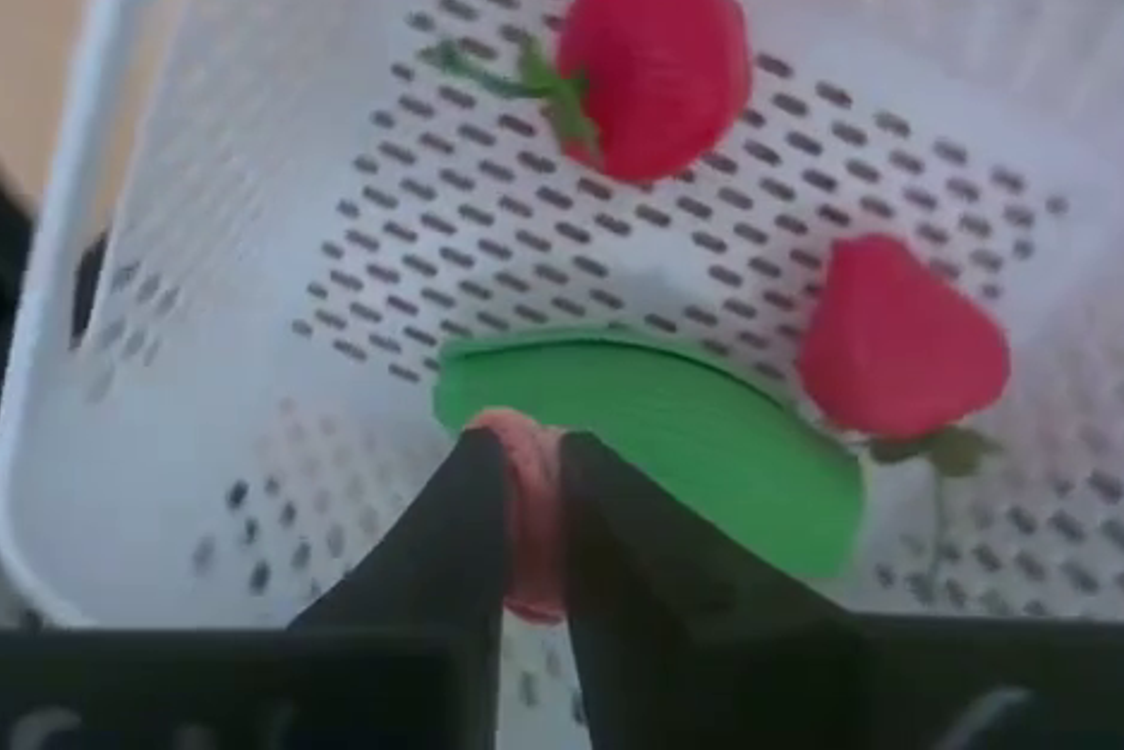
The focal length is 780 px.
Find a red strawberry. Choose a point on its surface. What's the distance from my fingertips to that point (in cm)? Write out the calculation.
Where the fingertips would meet: at (533, 458), depth: about 10.9 cm
Red strawberry: at (904, 351), depth: about 16.0 cm
Forward = object depth - fingertip depth = 16.0 - 10.9 = 5.1 cm
Right of the fingertips: about 8.2 cm
Down from the fingertips: about -1.3 cm
Straight-line distance = sqrt(forward^2 + right^2 + down^2) = sqrt(5.1^2 + 8.2^2 + (-1.3)^2) = 9.7 cm
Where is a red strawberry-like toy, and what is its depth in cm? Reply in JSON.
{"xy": [643, 87], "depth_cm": 13.8}
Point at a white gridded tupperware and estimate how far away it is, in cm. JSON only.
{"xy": [360, 219], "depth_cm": 17.9}
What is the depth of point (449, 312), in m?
0.186
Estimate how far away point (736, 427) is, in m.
0.154
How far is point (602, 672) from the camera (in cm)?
7.9
